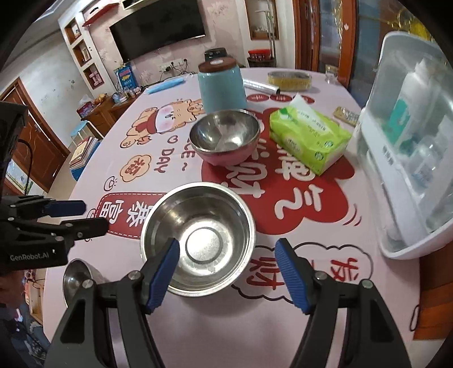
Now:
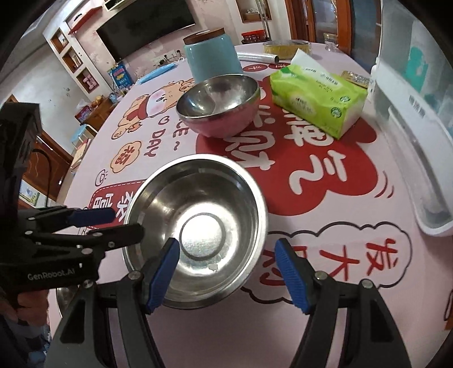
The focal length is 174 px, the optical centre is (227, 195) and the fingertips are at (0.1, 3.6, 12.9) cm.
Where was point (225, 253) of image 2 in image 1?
[221, 259]
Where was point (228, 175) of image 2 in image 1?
[228, 201]
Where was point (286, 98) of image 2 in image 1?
[280, 137]
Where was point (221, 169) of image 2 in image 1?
[223, 196]
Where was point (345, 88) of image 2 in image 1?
[331, 133]
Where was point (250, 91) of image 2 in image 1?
[252, 130]
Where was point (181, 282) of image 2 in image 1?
[186, 279]
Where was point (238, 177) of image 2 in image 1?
[237, 204]
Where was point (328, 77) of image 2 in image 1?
[318, 123]
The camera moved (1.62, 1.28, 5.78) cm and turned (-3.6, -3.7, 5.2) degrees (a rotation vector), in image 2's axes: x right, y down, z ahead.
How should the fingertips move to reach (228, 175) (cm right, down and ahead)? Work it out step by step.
In image 1: (228, 201)
Lens distortion: too large to triangulate
Depth by eye ≈ 16.9 cm
Right of the camera = (x − centre x) × depth ÷ focal length = (228 − 227) × 16.9 ÷ 174 = 0.1 cm
Down from the camera = (y − centre y) × depth ÷ focal length = (175 − 195) × 16.9 ÷ 174 = -1.9 cm
From the fingertips = (right, down, depth) − fingertips = (0.1, -1.9, 16.9) − (0.1, 3.6, 12.9) = (0.0, -5.5, 4.0) cm
Between the fingers? no
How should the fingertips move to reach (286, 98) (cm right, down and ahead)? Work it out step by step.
In image 1: (280, 137)
Lens distortion: too large to triangulate
Depth by eye ≈ 21.8 cm
Right of the camera ≈ 8.8 cm
Down from the camera ≈ -14.4 cm
From the fingertips = (right, down, depth) − fingertips = (8.8, -14.4, 21.8) − (0.1, 3.6, 12.9) = (8.7, -18.0, 8.9) cm
Between the fingers? no
